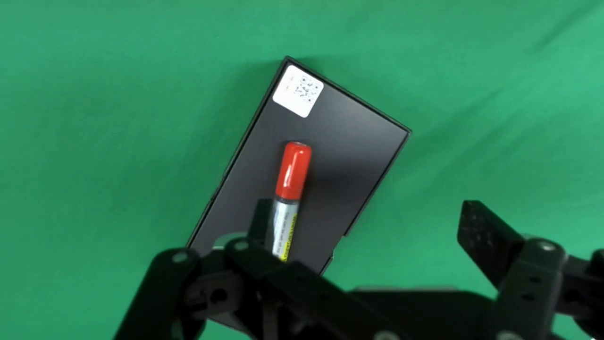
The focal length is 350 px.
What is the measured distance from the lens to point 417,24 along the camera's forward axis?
11.75 inches

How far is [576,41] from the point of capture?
0.318 m

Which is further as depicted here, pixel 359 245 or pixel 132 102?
pixel 359 245

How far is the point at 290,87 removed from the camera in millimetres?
229

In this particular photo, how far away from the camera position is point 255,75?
11.67 inches

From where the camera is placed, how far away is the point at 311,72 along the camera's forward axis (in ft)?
0.746

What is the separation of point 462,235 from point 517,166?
240mm

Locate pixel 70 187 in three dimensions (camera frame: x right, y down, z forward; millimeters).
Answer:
(-206, 14, 305)

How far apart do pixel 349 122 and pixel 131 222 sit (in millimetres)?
223

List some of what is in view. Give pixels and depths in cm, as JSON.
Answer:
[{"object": "box", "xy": [349, 141], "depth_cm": 24.1}, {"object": "marker", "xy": [292, 174], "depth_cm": 22.8}]

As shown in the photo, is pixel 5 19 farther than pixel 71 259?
No

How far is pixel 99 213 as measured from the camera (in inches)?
12.40

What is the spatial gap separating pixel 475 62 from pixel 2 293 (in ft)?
1.596

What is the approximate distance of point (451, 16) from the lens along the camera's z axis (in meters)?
0.300

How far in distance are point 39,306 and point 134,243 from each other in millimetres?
112

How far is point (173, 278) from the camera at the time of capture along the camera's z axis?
0.319 feet

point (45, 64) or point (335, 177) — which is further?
point (45, 64)

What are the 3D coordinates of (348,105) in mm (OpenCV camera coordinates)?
(30, -45, 235)
